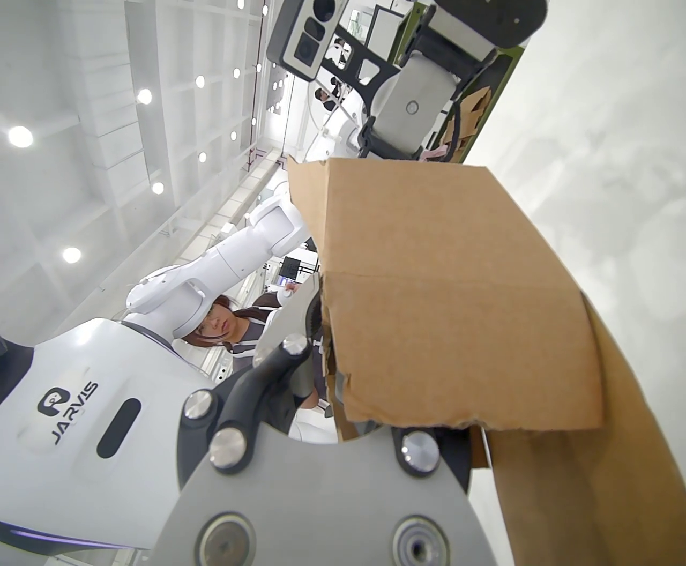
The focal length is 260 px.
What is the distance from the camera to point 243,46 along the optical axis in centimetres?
563.9

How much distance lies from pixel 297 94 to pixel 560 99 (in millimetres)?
7272

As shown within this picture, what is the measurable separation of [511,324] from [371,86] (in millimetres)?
246

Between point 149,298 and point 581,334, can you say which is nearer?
point 581,334

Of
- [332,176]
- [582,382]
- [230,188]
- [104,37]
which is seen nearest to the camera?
[582,382]

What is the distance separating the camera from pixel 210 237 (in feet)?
19.057

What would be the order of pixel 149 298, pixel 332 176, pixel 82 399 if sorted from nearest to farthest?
pixel 332 176 → pixel 82 399 → pixel 149 298

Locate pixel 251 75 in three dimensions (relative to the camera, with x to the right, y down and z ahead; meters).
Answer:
(-2.100, -4.791, 6.238)

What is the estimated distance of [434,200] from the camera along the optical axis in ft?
0.327

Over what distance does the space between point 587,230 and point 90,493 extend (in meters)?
0.605

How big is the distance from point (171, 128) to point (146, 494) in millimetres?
5994

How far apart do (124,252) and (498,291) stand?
5.977 meters

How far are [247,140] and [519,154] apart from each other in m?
7.795

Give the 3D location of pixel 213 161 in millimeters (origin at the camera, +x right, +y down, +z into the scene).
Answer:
(-2947, -2537, 6130)

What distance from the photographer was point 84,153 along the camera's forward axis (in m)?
3.712

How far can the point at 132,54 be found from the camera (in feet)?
12.575

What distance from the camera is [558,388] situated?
6.3 centimetres

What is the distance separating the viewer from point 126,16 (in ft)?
11.212

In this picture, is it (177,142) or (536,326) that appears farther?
(177,142)

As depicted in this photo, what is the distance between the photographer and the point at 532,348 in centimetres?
6.8

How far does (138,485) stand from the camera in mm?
274

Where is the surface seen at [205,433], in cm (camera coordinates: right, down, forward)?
(-3.4, 4.5, 6.5)

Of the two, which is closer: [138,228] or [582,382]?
[582,382]
